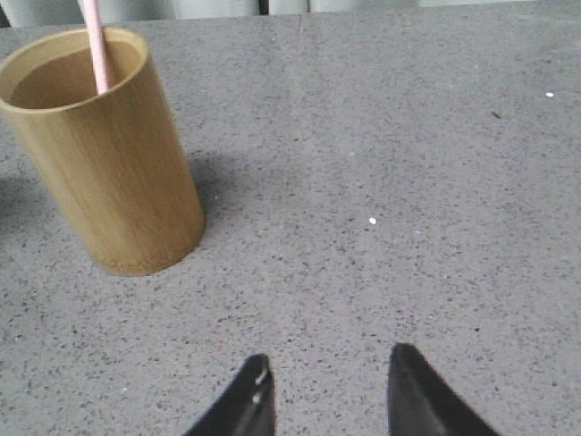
Input: Ignore everything else; how wide is the bamboo holder in cm? Return JSON.
Output: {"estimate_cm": 7.5}
Input: What's the biggest dimension of the bamboo holder in cm? Return JSON.
Output: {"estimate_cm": 14.6}
